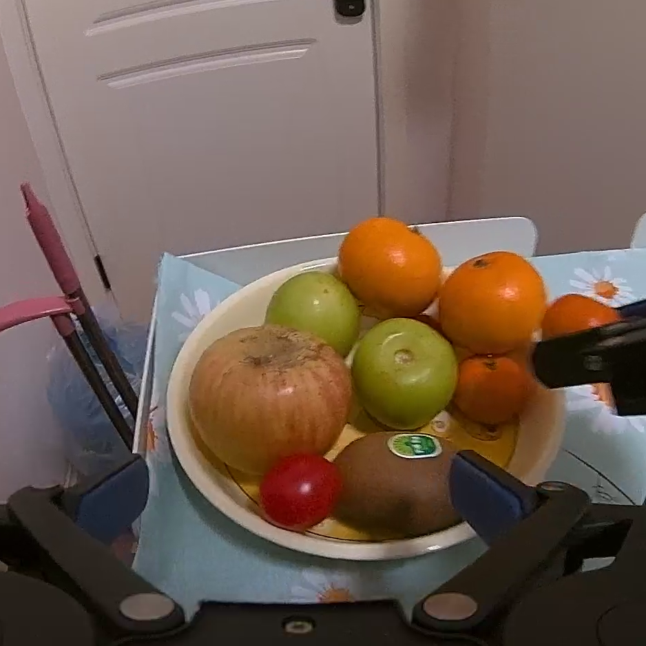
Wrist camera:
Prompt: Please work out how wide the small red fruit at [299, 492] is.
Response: 3.0 centimeters

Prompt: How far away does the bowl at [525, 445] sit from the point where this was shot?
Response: 22.6 centimeters

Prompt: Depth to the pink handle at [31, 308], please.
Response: 44.5 centimeters

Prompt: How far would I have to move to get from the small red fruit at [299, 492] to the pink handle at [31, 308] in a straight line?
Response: 37.3 centimeters

